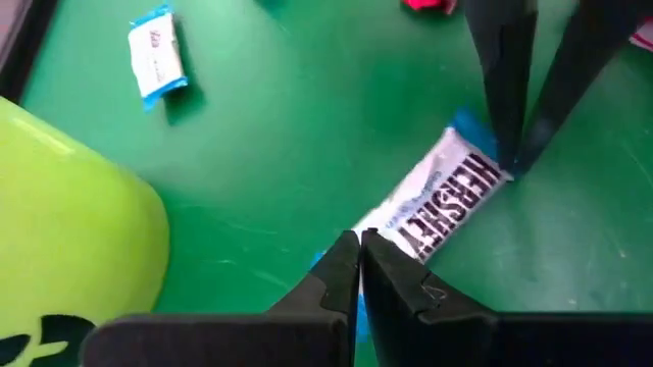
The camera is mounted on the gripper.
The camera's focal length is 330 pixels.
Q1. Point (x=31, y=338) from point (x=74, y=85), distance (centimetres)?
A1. It's about 22.9 centimetres.

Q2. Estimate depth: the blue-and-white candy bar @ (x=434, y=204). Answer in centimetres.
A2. Approximately 12.9 centimetres.

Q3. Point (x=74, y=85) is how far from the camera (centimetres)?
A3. Estimated at 26.8 centimetres.

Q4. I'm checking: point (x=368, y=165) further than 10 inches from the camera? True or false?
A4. False.

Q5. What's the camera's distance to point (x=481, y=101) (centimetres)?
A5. Somewhere near 13.9 centimetres.

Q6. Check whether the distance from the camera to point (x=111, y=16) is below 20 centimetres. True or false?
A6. False.

